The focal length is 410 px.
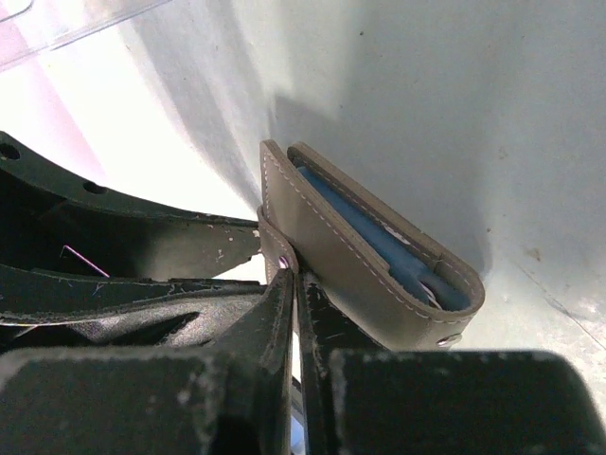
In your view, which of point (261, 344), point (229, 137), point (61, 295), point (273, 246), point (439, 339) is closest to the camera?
point (261, 344)

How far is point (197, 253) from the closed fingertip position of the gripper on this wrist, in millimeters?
57

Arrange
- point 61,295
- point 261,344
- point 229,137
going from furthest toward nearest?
point 229,137 > point 61,295 > point 261,344

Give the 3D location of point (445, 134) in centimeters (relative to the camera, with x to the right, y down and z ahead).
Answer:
(2.9, -1.9, 8.4)

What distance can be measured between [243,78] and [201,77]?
1.31 inches

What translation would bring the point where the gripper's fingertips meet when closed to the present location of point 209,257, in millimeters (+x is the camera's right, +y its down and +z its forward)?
(-40, -4, 37)

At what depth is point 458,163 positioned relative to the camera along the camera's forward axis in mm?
85

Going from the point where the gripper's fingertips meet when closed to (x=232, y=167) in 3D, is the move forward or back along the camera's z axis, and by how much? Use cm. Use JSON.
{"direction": "forward", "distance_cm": 3.9}

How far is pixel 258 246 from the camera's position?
186mm

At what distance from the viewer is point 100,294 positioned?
0.134m

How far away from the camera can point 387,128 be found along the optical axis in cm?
9.6

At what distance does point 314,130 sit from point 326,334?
6.1 cm

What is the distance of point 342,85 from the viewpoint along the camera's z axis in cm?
10.0

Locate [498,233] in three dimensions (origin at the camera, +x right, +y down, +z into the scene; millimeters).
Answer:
(42, 1, 88)

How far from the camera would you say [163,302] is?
0.140m

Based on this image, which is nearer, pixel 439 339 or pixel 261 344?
pixel 261 344

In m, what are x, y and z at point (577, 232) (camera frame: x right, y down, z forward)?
(0.049, 0.001, 0.073)

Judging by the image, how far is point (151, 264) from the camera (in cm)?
18.5

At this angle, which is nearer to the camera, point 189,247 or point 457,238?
point 457,238

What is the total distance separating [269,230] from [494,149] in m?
0.088

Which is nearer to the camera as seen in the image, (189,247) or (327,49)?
(327,49)

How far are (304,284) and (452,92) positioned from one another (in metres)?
0.070

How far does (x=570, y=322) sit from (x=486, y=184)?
0.114 ft

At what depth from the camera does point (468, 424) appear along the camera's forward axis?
0.102 ft

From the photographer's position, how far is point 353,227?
118 millimetres

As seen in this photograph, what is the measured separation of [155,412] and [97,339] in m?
0.132

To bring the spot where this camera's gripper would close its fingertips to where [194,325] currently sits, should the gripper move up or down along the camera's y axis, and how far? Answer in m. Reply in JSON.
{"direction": "down", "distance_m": 0.019}
